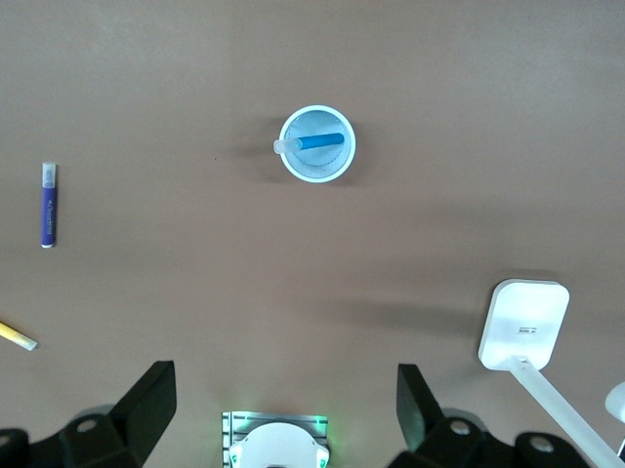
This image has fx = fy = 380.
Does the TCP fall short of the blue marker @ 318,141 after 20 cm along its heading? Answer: Yes
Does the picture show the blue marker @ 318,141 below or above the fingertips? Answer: Above
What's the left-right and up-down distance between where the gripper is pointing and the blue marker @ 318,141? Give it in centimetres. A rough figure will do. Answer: 2 cm to the right, then 14 cm up
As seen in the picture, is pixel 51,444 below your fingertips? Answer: Yes
